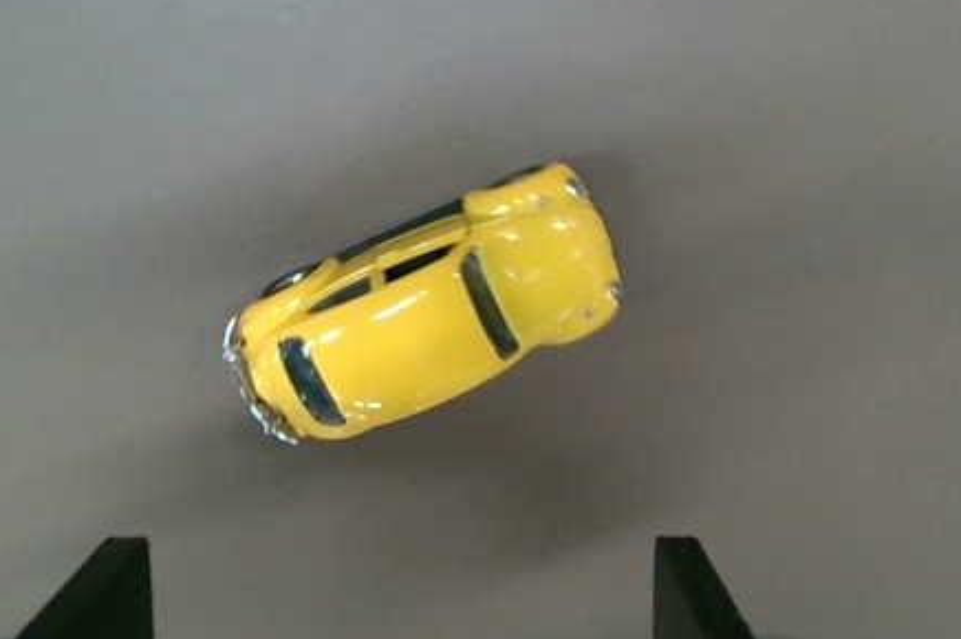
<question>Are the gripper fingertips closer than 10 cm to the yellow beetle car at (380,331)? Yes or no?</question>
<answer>Yes.</answer>
